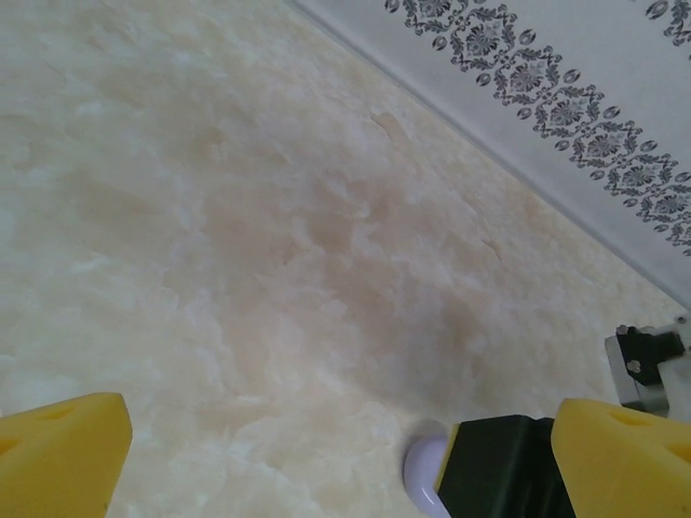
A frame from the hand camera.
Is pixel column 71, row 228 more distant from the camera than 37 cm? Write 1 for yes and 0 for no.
0
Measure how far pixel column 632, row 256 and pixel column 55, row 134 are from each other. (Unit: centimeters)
64.4 cm
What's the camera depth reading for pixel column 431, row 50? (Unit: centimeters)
43.0 cm
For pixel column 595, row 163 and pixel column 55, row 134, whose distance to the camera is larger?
pixel column 595, row 163
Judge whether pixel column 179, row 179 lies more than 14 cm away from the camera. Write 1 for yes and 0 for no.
1
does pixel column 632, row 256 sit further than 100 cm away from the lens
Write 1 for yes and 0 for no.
0
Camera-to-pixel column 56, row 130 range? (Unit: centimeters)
25.4 cm
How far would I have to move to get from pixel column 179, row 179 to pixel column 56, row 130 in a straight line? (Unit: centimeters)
7.5 cm
